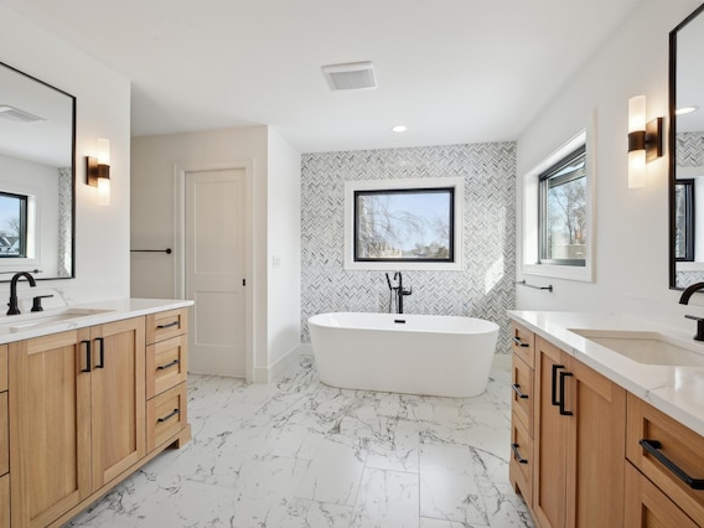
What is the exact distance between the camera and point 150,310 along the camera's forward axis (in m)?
1.85

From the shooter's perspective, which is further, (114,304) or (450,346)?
(450,346)

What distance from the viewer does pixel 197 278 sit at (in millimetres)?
3451

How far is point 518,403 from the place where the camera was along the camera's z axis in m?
1.69

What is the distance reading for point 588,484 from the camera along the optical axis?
1.03 meters

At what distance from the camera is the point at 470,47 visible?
6.57 ft

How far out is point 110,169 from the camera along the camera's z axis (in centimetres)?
224

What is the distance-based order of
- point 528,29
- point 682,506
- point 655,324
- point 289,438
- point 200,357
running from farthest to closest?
point 200,357 > point 289,438 > point 528,29 > point 655,324 > point 682,506

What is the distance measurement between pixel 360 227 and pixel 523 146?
1.93 m

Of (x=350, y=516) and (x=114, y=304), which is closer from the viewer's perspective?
(x=350, y=516)

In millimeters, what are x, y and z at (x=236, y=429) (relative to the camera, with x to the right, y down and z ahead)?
(-809, 1156, 2368)

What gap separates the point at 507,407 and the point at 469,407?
1.00 ft

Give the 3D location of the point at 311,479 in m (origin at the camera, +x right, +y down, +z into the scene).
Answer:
(-0.22, 1.17, 1.84)

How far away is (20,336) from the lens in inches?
48.9

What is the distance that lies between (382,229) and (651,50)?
2802mm

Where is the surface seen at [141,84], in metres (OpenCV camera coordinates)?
(-1.52, -1.30, 2.46)

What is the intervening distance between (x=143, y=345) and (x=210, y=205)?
1929 mm

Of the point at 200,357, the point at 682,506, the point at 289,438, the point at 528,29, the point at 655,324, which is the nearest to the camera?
the point at 682,506

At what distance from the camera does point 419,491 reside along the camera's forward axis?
1738 mm

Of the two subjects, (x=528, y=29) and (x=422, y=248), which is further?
(x=422, y=248)

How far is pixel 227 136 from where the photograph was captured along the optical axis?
10.9 feet

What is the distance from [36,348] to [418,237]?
343 centimetres

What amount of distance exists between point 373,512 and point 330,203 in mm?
3138
